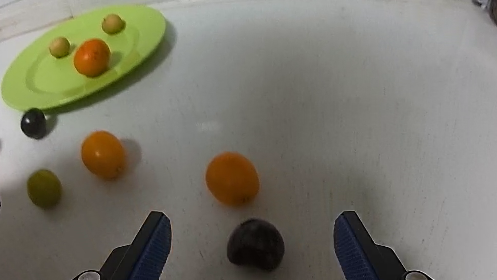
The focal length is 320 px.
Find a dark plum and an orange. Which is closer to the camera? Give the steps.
Dark plum: pixel (254, 244), depth ~ 15.3 cm
Orange: pixel (232, 180), depth ~ 18.1 cm
Depths: 15.3 < 18.1
Closer: dark plum
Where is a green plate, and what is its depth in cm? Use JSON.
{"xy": [38, 80], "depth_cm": 30.6}
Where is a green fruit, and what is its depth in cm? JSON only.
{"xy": [44, 189], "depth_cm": 18.5}
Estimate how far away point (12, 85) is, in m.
0.286
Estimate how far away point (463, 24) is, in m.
0.383
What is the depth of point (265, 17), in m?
0.381
